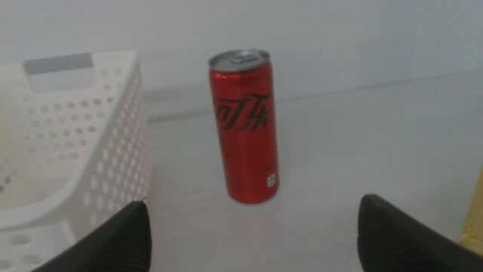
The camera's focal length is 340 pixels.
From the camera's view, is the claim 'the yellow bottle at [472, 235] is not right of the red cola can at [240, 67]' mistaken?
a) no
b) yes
b)

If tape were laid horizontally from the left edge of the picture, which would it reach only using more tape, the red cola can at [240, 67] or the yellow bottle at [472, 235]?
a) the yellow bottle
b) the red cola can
a)

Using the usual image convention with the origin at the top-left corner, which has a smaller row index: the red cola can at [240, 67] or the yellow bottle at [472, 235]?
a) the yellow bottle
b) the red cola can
b)

